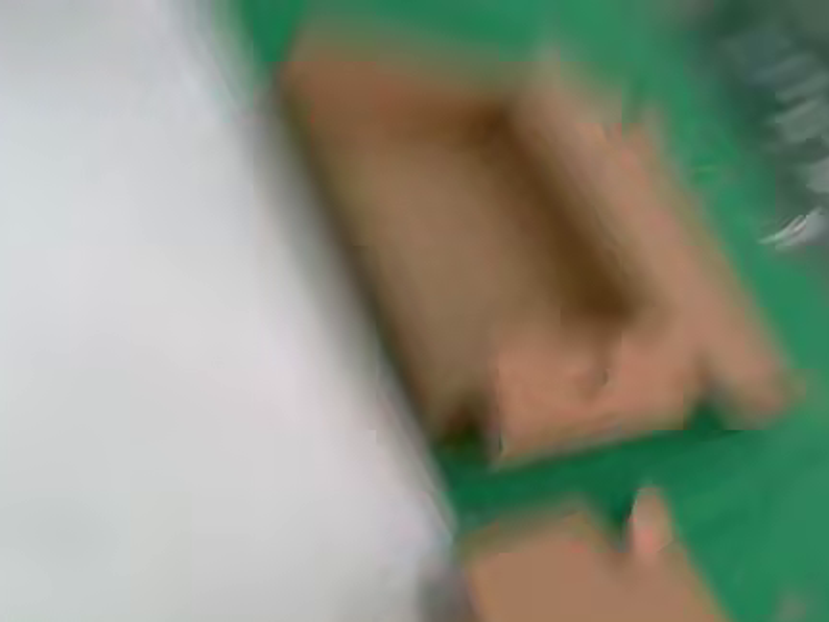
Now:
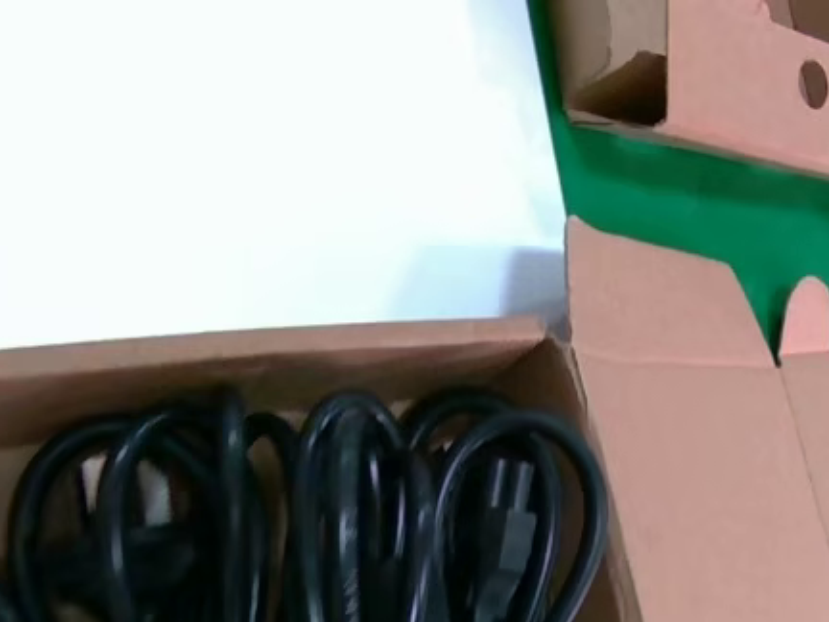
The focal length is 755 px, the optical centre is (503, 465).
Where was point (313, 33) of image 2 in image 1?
[222, 468]
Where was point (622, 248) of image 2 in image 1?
[500, 556]
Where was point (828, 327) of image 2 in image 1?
[665, 527]
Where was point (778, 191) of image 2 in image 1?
hidden
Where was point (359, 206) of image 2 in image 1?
[293, 593]
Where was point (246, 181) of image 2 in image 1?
[204, 610]
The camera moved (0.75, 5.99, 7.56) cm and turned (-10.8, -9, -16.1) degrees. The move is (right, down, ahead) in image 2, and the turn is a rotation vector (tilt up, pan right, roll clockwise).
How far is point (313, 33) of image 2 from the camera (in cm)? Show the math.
In image 1: (222, 468)
Lens distortion: small
With the camera's turn undone = (222, 468) rotated by (10.8, 9, 16.1) degrees = (374, 268)
Disparity in y = 268 - 33 = 235 px
Pixels from centre = 268 - 465 = -197 px
Depth = (focal length * move down - pixels from centre * move ahead) / disparity = (755 * 5.99 - (-197) * 7.56) / 235 = (4522.45 - (-1489.32)) / 235 = 6011.77 / 235 = 25.6 cm
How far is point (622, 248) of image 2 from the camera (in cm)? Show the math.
In image 1: (500, 556)
Lens distortion: small
With the camera's turn undone = (500, 556) rotated by (10.8, 9, 16.1) degrees = (613, 427)
Disparity in y = 427 - 248 = 179 px
Pixels from centre = 427 - 465 = -38 px
Depth = (focal length * move down - pixels from centre * move ahead) / disparity = (755 * 5.99 - (-38) * 7.56) / 179 = (4522.45 - (-287.28)) / 179 = 4809.73 / 179 = 26.9 cm
